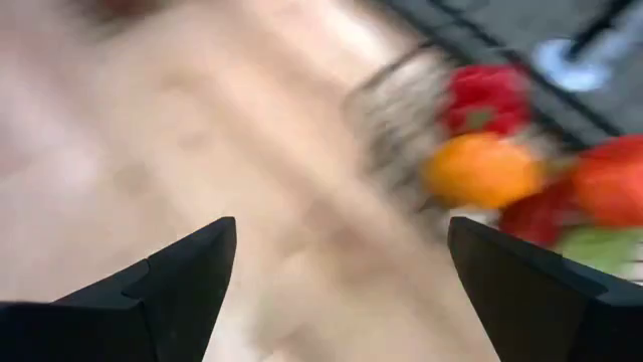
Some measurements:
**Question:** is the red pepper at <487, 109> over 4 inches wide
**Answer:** no

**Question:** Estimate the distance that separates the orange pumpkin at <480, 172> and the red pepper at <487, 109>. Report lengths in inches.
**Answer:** 2.4 inches

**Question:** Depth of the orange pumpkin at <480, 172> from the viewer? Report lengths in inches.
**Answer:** 10.6 inches

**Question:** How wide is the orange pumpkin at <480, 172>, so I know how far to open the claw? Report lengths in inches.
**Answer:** 2.5 inches

